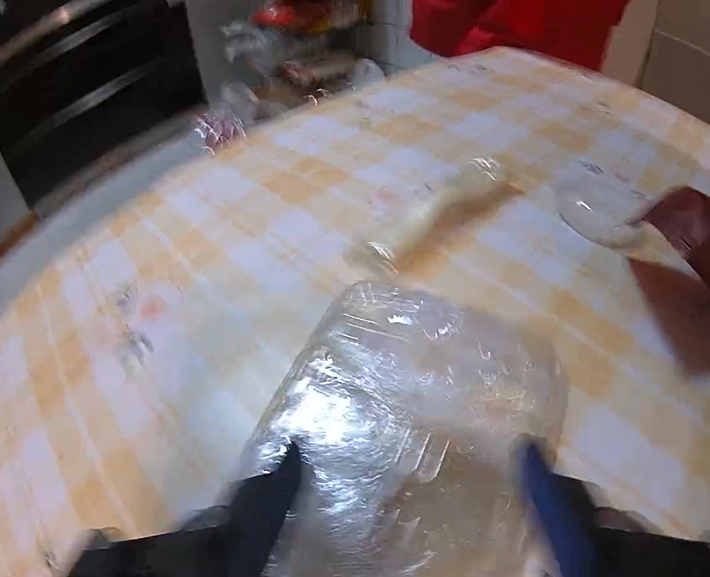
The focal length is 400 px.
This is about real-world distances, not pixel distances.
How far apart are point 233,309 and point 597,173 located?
28.1 cm

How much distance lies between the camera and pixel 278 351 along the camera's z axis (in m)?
0.179

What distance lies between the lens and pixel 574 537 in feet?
0.216

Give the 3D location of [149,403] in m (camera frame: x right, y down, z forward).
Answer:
(-0.101, 0.051, 0.167)

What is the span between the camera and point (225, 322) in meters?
0.194

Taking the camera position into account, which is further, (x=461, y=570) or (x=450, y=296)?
(x=450, y=296)

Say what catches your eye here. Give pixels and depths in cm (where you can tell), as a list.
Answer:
- crumpled clear plastic tray (408,446)
- checked tablecloth (125,311): 20.9 cm

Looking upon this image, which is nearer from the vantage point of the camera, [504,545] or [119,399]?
[504,545]

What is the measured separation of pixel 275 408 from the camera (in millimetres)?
160

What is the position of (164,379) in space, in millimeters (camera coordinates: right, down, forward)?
(-95, 41, 176)

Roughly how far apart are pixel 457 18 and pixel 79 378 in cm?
79.8

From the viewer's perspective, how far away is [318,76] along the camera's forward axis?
1146 mm

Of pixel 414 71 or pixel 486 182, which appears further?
pixel 414 71

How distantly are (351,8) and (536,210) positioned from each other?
1172mm

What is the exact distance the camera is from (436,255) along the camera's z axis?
211 mm

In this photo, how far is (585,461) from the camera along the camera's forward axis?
0.128m

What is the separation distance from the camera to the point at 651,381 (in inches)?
5.76

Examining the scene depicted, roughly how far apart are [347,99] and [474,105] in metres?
0.126
